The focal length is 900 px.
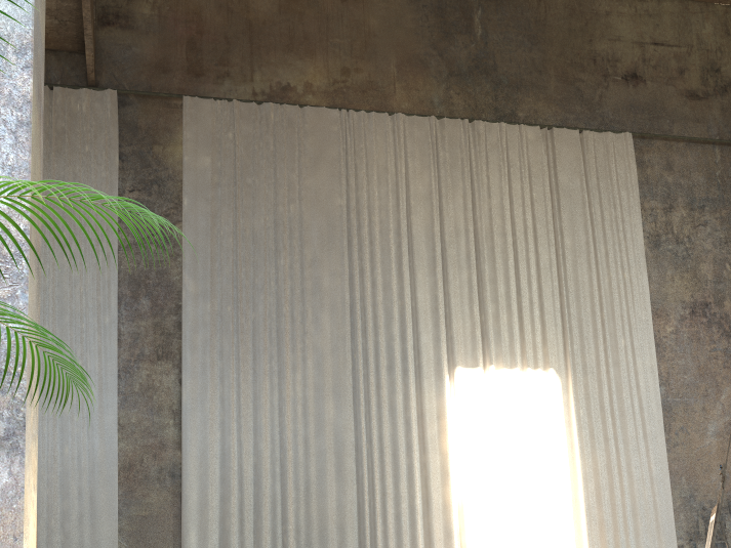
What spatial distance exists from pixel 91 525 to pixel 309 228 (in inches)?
218

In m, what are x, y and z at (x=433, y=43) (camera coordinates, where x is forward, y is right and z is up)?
(16.19, 1.13, 3.82)

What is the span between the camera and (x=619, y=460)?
14.2 m

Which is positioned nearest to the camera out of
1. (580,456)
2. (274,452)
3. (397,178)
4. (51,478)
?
(51,478)

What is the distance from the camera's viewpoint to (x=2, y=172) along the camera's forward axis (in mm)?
4556

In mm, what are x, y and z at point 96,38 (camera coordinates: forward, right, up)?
(14615, -4151, 3580)

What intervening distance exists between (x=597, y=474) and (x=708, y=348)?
3248 mm

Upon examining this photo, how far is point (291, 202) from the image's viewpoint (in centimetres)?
1431

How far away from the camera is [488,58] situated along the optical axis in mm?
16369

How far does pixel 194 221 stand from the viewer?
13.8 metres

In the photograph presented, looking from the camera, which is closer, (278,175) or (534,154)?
(278,175)

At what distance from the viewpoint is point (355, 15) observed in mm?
15968

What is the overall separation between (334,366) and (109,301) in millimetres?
3425

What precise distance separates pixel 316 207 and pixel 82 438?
16.5ft

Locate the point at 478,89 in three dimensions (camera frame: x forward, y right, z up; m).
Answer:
(16.10, 1.89, 3.06)

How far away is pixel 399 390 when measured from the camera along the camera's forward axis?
13666 mm

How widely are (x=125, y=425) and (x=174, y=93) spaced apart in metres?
5.32

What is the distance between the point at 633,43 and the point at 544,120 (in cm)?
250

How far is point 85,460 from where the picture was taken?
12141 mm

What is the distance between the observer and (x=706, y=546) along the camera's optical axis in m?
6.65

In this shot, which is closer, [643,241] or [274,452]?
[274,452]

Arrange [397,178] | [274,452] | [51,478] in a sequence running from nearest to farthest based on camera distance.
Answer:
[51,478] < [274,452] < [397,178]
